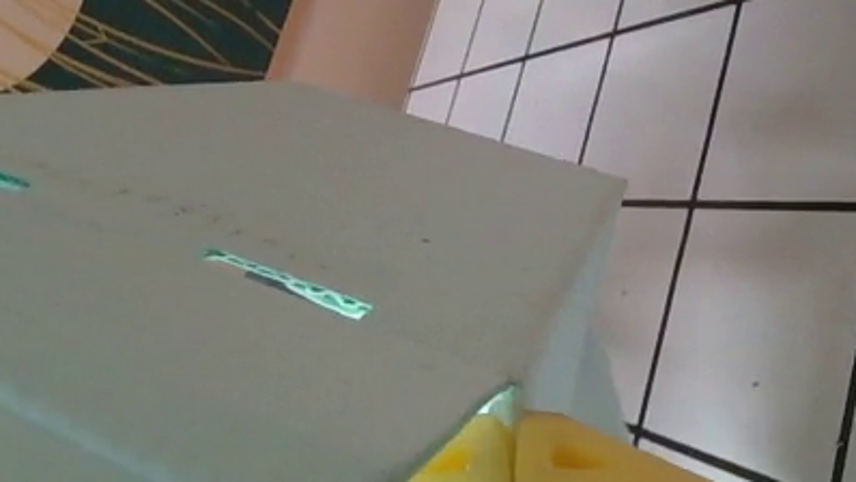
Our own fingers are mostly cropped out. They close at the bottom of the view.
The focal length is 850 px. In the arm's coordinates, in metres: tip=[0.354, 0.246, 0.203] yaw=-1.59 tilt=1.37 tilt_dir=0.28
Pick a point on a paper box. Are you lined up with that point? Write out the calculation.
Paper box: at (138, 336)
Spot straight below the gripper: (512, 464)
Error right in the image ≈ -0.012 m
Error up in the image ≈ 0.009 m
Image right, in the arm's axes = (cos(yaw), sin(yaw)) = (cos(-1.59), sin(-1.59)) = (-0.019, -1.000)
Image up, in the arm's axes = (-sin(yaw), cos(yaw)) = (1.000, -0.019)
Move = error right · image right + error up · image up = -0.012 · (-0.019, -1.000) + 0.009 · (1.000, -0.019) = (0.009, 0.012) m
Target = tip + move = (0.354, 0.246) + (0.009, 0.012) = (0.363, 0.258) m
Distance to move = √(0.009² + 0.012²) = 0.015 m
Lined up (within 0.02 m)? 0.015 < 0.02, so yes
